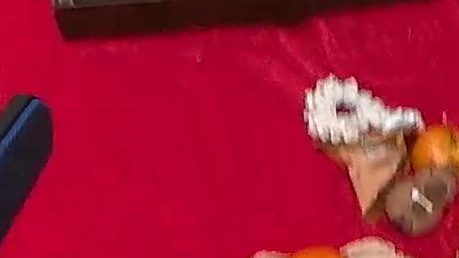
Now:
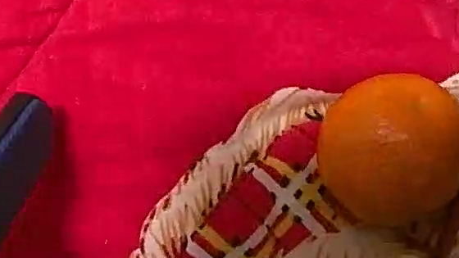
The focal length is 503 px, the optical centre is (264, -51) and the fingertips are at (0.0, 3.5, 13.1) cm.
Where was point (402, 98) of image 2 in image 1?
[315, 254]
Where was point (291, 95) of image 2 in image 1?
[264, 254]
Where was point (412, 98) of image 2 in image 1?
[320, 254]
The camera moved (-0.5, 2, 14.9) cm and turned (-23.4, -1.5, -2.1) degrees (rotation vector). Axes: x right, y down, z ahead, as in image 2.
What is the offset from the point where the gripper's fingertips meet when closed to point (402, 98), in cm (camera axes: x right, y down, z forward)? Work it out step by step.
Same point in image 1: (315, 254)
Lens distortion: noticeable, but triangulation still works here
With the camera's turn undone = (315, 254) rotated by (23.4, 1.5, 2.1) degrees = (314, 20)
Disparity in x = 314 − 402 = -88 px
Pixels from centre = 314 − 264 = 50 px
Depth = (focal length × move right − pixels from centre × move ahead) / disparity = (503 × (-0.5) − 50 × 14.9) / (-88) = (-251.5 − 745) / (-88) = -996.5 / (-88) = 11.3 cm
Right of the camera ≈ 3.3 cm
Down from the camera ≈ 3.6 cm
From the fingertips = (right, down, depth) − fingertips = (3.3, 3.6, 11.3) − (0.0, 3.5, 13.1) = (3.3, 0.1, -1.8) cm
If I closed now, would that point be between the fingertips? maybe
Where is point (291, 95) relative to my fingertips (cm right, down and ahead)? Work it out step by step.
Same point in image 1: (264, 254)
Lens distortion: too large to triangulate
Depth by eye ≈ 12.8 cm
Right of the camera = (x − centre x) × depth / focal length = (291 − 264) × 12.8 / 503 = 0.7 cm
Down from the camera = (y − centre y) × depth / focal length = (95 − (-51)) × 12.8 / 503 = 3.7 cm
From the fingertips = (right, down, depth) − fingertips = (0.7, 3.7, 12.8) − (0.0, 3.5, 13.1) = (0.7, 0.2, -0.3) cm
If I closed now, would that point be between the fingertips? yes
